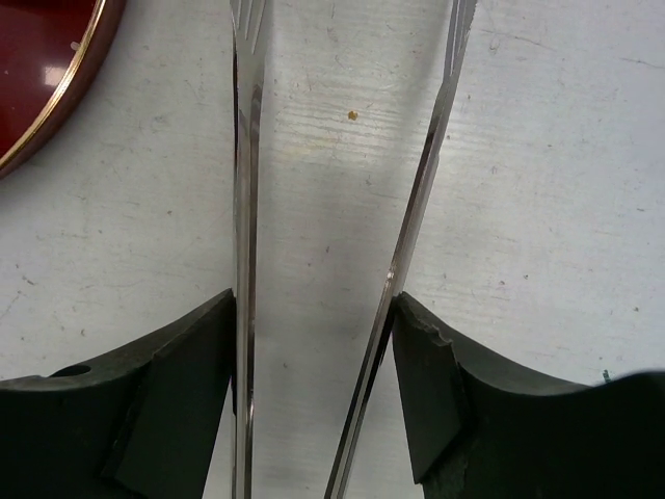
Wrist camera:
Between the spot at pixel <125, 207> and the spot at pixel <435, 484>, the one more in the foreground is the spot at pixel <435, 484>.
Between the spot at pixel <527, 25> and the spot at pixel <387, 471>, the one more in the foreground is the spot at pixel <527, 25>.
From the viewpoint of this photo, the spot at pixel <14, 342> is 19 cm away.
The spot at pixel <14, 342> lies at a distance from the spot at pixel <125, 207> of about 9 cm.
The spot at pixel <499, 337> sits 19 cm from the camera.
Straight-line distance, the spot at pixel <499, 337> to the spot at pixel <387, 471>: 9 cm.
